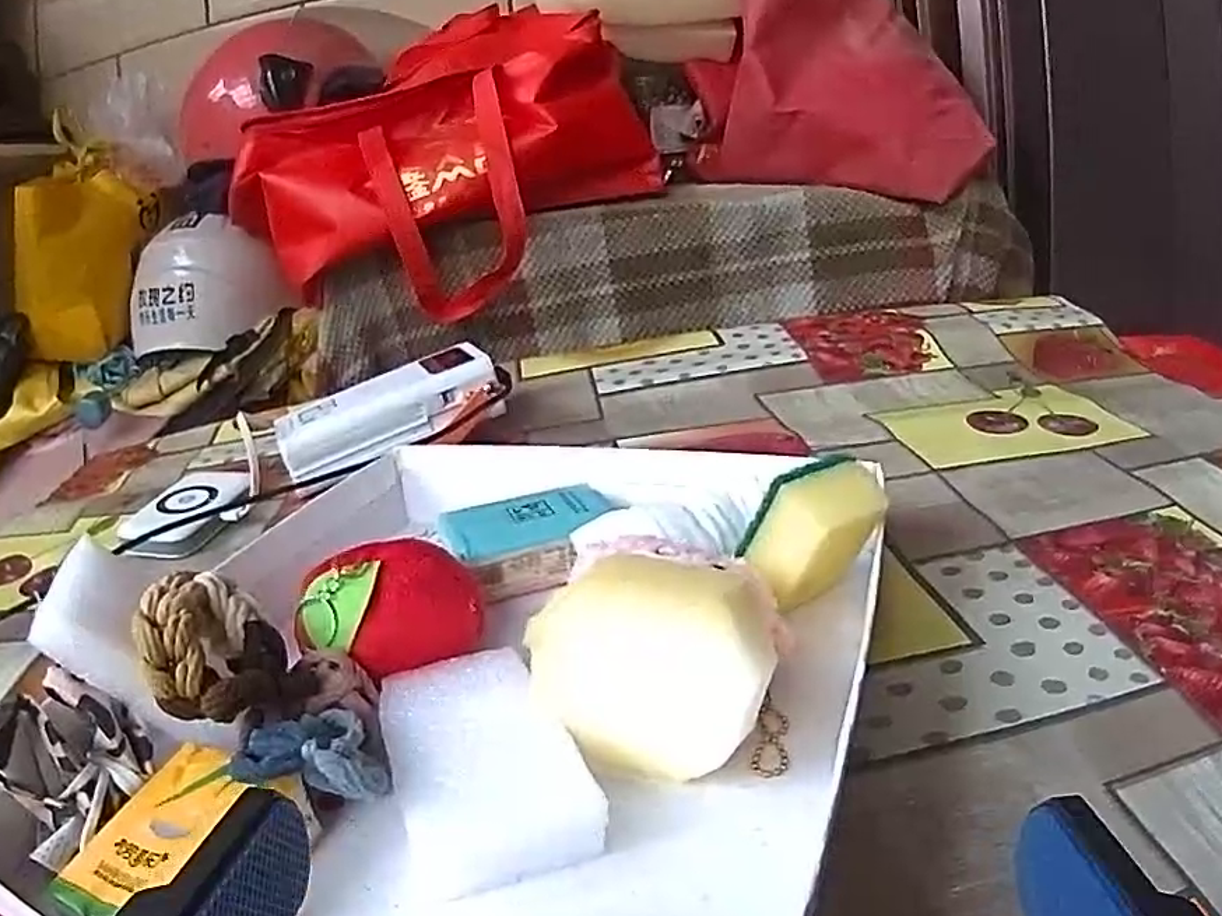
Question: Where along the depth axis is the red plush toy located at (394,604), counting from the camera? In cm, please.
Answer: 27.5 cm.

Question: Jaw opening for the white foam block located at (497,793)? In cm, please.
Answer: 5.2 cm.

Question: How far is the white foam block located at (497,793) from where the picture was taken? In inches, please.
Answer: 8.7 in.

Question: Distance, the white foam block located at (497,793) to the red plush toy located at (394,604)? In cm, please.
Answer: 8.4 cm.

